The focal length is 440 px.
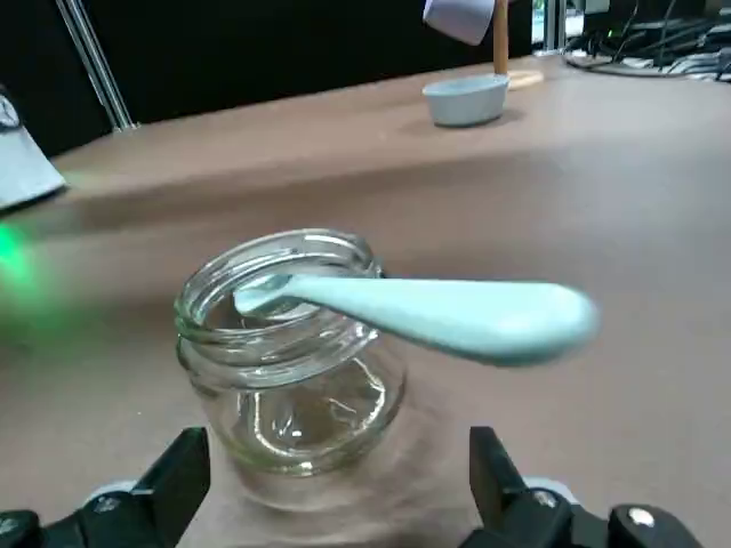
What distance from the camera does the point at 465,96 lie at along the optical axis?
22.66 inches

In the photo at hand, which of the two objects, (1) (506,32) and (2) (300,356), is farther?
(1) (506,32)

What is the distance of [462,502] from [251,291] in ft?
0.37

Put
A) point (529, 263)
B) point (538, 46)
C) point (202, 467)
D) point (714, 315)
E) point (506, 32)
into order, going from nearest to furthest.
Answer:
point (202, 467) < point (714, 315) < point (529, 263) < point (506, 32) < point (538, 46)

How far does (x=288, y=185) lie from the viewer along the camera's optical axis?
49.4cm

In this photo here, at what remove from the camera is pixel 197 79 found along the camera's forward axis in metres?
1.11

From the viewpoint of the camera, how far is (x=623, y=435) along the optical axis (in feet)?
0.53

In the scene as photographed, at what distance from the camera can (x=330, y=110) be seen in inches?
35.11

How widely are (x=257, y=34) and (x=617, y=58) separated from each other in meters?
0.79

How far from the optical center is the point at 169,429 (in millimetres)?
201

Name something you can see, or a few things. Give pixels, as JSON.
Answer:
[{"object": "transparent spice bottle", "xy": [296, 400]}]

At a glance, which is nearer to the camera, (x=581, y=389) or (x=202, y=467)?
(x=202, y=467)

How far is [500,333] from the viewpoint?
0.07 meters

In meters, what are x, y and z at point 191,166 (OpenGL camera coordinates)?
(-0.262, 0.164, -0.658)

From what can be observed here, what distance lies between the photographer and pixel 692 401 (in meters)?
0.17

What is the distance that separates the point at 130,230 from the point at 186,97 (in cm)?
82.0

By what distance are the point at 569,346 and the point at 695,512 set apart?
0.367 feet

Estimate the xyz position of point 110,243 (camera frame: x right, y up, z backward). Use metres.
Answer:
(-0.250, 0.031, -0.428)
